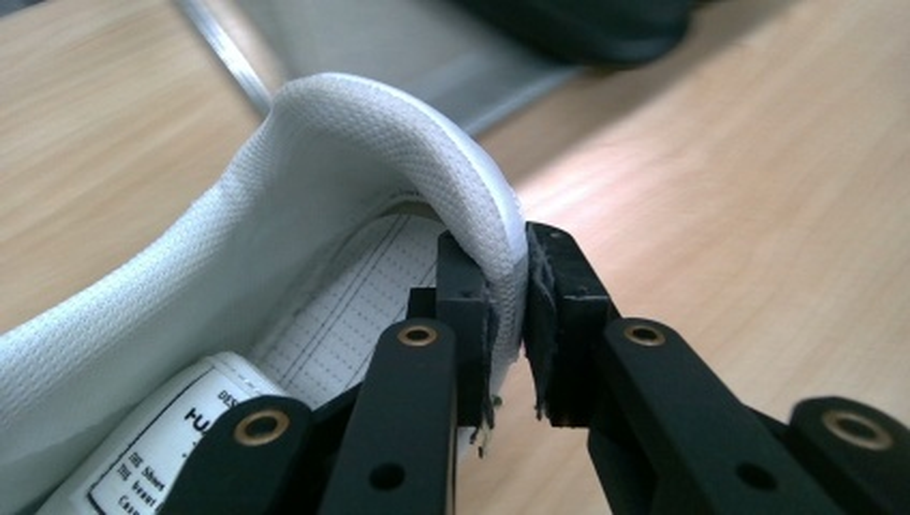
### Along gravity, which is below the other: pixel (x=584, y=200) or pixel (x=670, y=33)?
Pixel (x=584, y=200)

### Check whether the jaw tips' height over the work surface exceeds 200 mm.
No

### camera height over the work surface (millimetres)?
About 204 mm

